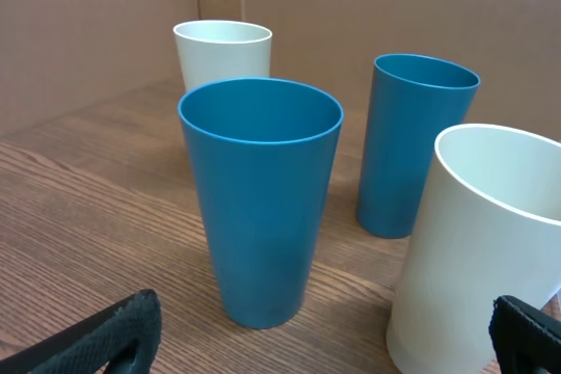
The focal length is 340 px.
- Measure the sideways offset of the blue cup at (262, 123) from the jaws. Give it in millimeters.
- For the blue cup at (262, 123): 47 millimeters to the left.
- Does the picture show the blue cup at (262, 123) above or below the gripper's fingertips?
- The blue cup at (262, 123) appears above the gripper's fingertips in the picture.
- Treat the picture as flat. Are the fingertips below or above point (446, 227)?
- The fingertips appear below point (446, 227) in the picture.
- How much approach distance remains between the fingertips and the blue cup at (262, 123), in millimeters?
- Still 161 millimeters.
